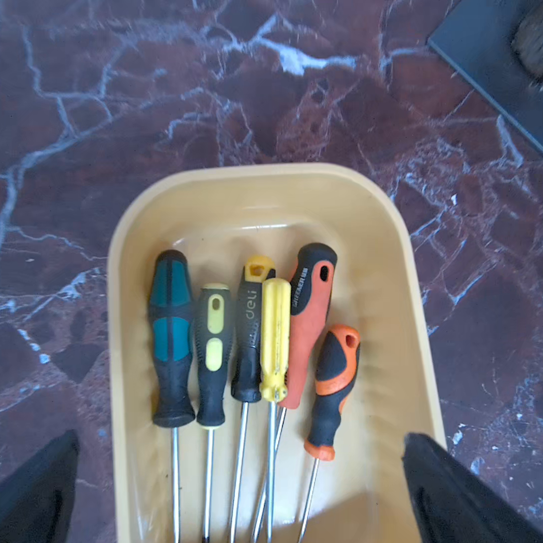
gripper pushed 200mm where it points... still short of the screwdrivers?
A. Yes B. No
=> B. No
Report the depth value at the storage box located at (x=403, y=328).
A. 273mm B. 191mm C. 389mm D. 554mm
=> B. 191mm
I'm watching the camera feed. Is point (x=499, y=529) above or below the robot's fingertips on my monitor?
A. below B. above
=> A. below
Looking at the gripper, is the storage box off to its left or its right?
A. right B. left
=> A. right
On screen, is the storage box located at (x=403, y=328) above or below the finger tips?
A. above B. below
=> A. above
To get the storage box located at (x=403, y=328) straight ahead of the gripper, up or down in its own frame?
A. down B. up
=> A. down
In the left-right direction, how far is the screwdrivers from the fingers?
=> 7mm to the right.
